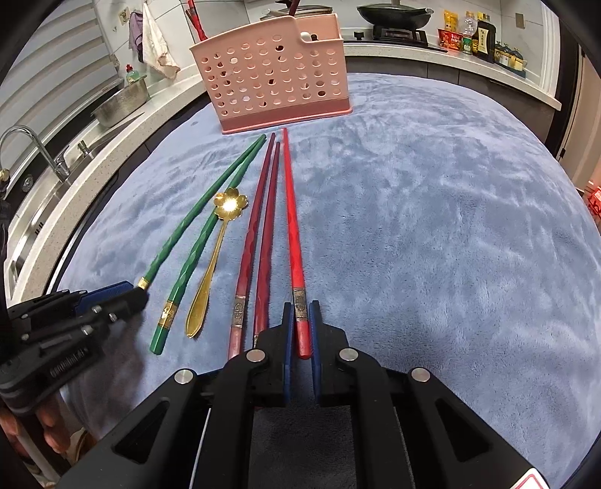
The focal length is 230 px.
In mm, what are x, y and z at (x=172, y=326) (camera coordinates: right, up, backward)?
(-88, -50, -135)

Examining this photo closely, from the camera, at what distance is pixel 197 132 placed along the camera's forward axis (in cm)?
32.8

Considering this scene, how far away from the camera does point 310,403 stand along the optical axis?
0.097m

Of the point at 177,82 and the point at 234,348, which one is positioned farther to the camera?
the point at 177,82

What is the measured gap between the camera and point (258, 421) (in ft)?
0.310

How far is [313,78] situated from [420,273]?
9.86 inches

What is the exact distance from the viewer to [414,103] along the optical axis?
251mm

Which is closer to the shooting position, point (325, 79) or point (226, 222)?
point (226, 222)

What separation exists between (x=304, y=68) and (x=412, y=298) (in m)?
0.269

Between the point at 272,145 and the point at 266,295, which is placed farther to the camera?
the point at 272,145

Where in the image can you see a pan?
[394,14]

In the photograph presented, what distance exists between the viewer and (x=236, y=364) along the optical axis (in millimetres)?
70

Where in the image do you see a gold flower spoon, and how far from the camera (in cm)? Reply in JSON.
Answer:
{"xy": [220, 245], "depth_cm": 16.7}

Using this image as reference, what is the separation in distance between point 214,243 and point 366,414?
0.507ft

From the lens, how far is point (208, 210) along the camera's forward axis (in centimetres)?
19.3

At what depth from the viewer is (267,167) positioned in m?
0.211

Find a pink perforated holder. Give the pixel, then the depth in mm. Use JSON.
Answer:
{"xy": [274, 79], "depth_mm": 224}

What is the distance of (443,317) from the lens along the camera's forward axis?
0.105 metres

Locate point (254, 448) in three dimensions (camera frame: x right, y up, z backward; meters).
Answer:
(-0.024, -0.099, -0.086)

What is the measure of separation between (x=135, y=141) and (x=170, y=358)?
0.473m
